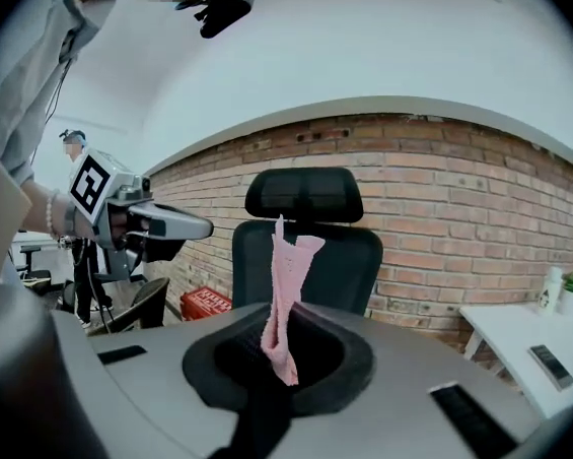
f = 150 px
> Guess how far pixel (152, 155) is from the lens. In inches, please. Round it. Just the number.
49
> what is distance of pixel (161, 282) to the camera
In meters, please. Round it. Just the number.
0.72
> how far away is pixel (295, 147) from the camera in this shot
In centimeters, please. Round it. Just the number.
71
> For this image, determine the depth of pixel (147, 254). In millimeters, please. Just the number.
191
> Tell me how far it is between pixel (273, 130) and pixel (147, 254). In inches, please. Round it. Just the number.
33
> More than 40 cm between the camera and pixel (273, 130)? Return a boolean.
true
